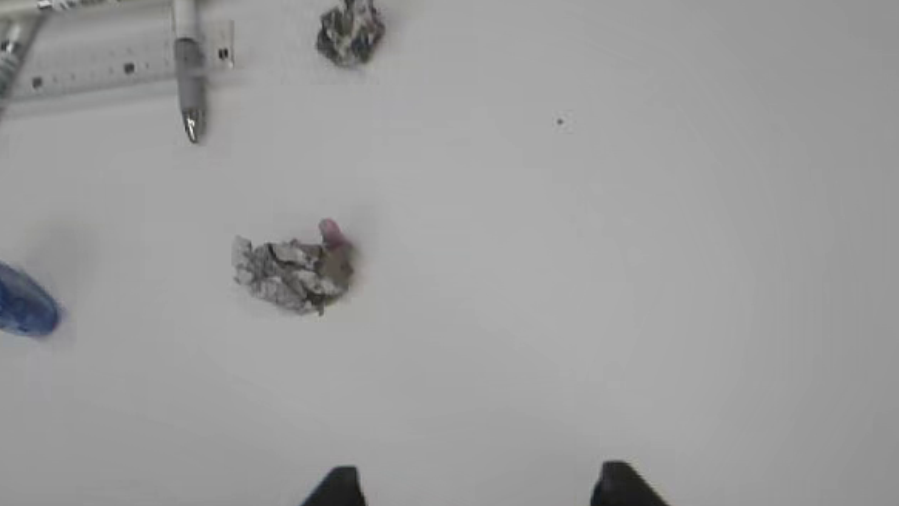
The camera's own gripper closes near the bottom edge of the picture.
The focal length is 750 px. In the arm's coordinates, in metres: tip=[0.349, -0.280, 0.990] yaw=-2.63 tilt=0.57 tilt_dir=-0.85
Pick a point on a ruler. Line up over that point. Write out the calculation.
Ruler: at (74, 70)
Spot straight below the gripper: (530, 447)
Error right in the picture ~ -0.235 m
Error up in the picture ~ 0.195 m
Picture right, in the arm's axes = (cos(yaw), sin(yaw)) = (cos(-2.63), sin(-2.63)) = (-0.872, -0.490)
Picture up, in the arm's axes = (-sin(yaw), cos(yaw)) = (0.490, -0.872)
Move = error right * picture right + error up * picture up = -0.235 * (-0.872, -0.490) + 0.195 * (0.490, -0.872) = (0.300, -0.055) m
Goal = tip + move = (0.349, -0.280) + (0.300, -0.055) = (0.649, -0.335) m
Distance to move = sqrt(0.300**2 + (-0.055)**2) = 0.305 m
Lined up before the move (within 0.02 m)? 0.305 >= 0.02, so no
